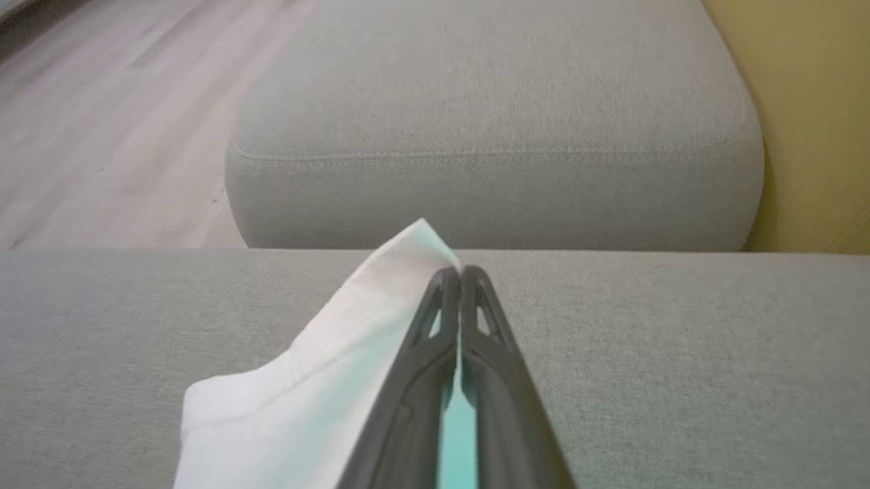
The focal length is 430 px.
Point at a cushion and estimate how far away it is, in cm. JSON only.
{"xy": [498, 94], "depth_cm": 41.8}
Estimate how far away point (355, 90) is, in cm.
45.3
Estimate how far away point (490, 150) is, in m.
0.401
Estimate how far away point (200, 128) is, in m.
1.142
